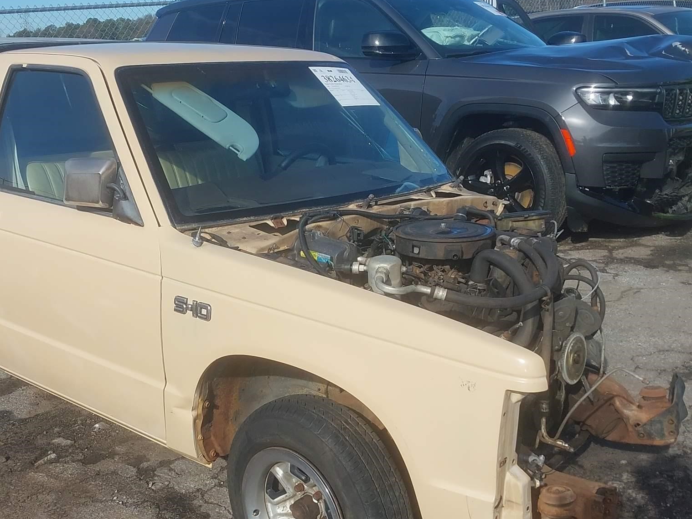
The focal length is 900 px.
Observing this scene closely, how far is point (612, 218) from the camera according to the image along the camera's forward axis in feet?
23.5

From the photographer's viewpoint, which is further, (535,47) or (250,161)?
(535,47)

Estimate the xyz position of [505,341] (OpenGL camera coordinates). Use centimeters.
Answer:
(46, -24, -268)

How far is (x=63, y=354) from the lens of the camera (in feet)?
12.6

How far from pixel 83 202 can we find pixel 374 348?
135cm

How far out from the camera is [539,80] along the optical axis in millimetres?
7110

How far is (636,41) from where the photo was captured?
8195mm

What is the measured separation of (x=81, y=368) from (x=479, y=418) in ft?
6.23

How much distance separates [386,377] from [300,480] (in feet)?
1.93

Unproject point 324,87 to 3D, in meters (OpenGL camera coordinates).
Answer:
(-0.11, 0.80, -4.31)

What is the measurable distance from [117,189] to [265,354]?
0.95 metres

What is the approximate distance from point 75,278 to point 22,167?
2.37ft

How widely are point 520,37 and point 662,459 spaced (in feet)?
16.0

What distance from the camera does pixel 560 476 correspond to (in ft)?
9.95

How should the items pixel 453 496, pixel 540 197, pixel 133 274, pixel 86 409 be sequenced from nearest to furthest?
pixel 453 496 → pixel 133 274 → pixel 86 409 → pixel 540 197

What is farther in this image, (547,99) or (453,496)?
(547,99)

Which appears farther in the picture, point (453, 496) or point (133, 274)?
point (133, 274)

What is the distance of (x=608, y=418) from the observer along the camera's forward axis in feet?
11.5

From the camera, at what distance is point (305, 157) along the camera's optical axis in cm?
402

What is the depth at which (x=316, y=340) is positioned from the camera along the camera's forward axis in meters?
2.96

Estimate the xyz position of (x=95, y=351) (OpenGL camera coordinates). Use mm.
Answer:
(-1047, -386, -3694)

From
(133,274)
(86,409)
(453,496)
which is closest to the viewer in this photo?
(453,496)

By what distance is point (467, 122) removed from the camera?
744 centimetres
